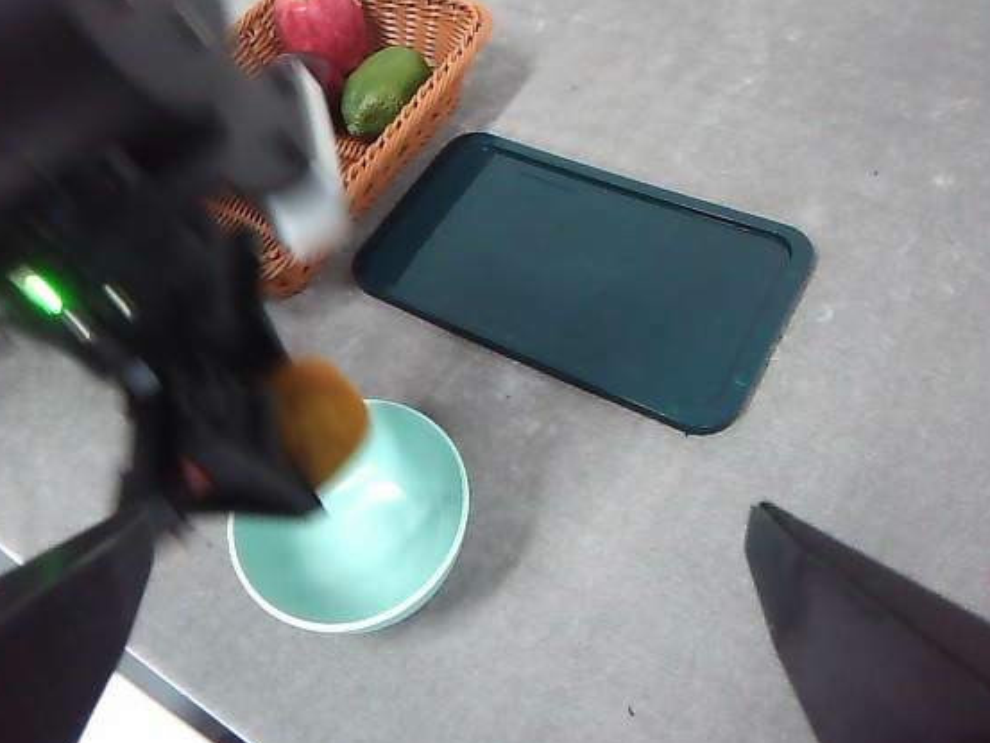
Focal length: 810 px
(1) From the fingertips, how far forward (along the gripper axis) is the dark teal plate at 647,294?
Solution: 376 millimeters
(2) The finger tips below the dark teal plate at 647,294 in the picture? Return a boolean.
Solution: True
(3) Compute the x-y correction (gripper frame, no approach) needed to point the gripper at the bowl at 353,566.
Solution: Left: 52 millimeters and down: 199 millimeters
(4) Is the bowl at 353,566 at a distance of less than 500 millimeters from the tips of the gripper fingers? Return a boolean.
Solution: True
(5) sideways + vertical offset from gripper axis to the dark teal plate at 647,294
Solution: Right: 124 millimeters and down: 87 millimeters
